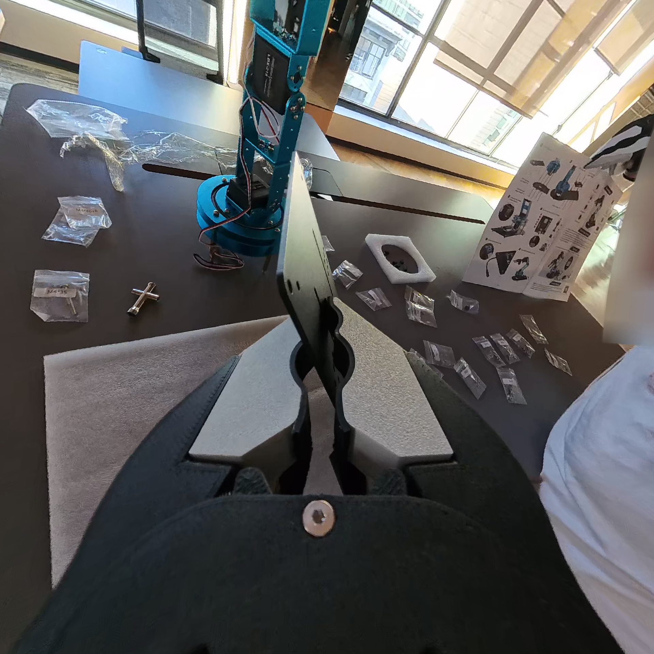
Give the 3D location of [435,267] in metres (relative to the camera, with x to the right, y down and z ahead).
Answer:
(0.236, -0.129, 0.594)

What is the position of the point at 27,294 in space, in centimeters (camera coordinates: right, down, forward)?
(-28.4, -3.0, 26.0)

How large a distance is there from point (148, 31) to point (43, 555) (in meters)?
2.467

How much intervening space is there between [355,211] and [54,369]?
0.545 meters

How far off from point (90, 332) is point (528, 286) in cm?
83.4

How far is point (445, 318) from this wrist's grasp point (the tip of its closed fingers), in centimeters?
41.3

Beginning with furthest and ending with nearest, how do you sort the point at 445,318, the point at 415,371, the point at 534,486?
the point at 445,318 → the point at 534,486 → the point at 415,371

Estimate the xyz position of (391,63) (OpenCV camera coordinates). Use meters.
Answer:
(0.765, -3.121, 3.251)

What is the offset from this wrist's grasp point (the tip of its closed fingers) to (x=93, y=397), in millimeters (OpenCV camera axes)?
(-202, 76, 85)

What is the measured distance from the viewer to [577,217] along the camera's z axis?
2.003 ft

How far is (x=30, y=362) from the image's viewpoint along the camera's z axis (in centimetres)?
23.4

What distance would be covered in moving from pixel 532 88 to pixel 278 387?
607.8 cm

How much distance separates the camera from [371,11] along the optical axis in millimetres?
2788

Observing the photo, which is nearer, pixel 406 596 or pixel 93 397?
pixel 406 596

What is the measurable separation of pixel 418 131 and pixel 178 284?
4884 mm

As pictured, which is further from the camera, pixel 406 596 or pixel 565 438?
pixel 565 438

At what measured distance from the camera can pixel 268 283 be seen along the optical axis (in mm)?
386

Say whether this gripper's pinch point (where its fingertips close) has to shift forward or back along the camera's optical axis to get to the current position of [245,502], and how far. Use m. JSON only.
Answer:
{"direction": "back", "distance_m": 0.100}

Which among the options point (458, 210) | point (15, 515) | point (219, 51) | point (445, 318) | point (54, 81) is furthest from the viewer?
point (54, 81)

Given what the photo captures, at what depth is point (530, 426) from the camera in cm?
43.2

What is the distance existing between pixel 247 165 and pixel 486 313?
1.690 ft

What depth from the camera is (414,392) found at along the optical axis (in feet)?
0.263

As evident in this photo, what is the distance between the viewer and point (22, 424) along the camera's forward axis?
0.212 metres

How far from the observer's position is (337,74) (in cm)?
253.6

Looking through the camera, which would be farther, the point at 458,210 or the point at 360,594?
the point at 458,210

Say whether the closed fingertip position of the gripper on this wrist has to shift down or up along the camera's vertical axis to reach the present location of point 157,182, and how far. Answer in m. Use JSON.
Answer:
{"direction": "up", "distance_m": 0.199}

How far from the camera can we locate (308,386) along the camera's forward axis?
0.320 meters
